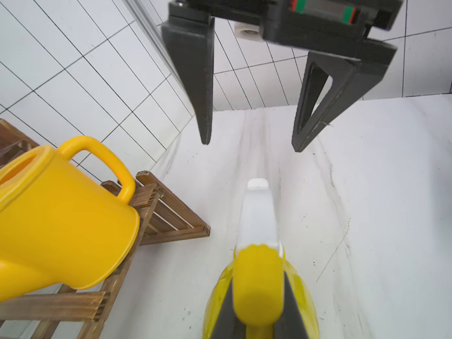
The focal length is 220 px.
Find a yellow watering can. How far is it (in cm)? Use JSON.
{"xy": [53, 228], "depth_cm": 19.1}
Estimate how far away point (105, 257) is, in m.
0.221
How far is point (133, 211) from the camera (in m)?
0.261
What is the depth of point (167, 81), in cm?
71.5
